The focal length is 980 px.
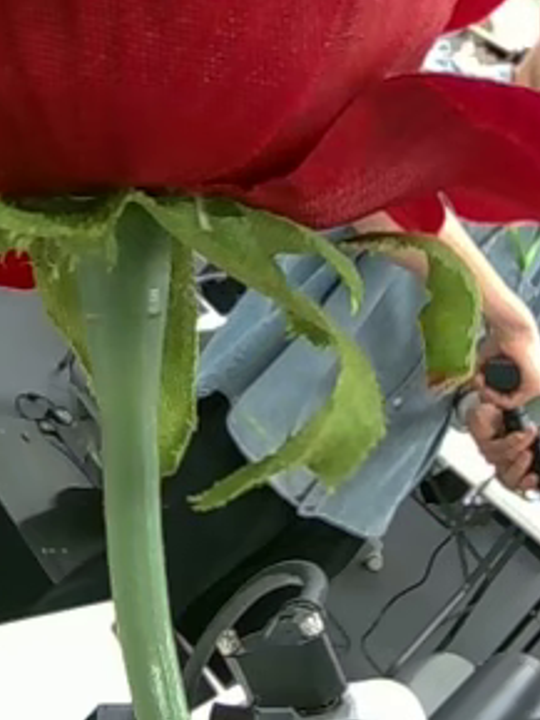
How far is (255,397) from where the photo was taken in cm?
134.5

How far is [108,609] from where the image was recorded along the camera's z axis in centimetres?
102.9

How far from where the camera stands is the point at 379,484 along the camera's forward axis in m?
1.354

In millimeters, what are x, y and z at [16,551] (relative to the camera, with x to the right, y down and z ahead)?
(-553, 413, 2146)

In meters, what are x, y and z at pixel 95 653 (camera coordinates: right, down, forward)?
(-0.167, 0.277, 0.955)

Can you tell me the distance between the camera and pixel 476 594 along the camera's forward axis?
3.547m

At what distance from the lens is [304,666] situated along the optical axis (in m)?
0.200

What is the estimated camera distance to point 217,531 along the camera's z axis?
137.1cm

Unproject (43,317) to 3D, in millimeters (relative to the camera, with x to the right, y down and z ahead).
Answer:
(-891, -170, 3798)

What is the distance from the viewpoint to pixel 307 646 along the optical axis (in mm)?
200

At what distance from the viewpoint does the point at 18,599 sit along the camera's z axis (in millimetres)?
2119

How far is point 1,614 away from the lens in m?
2.137
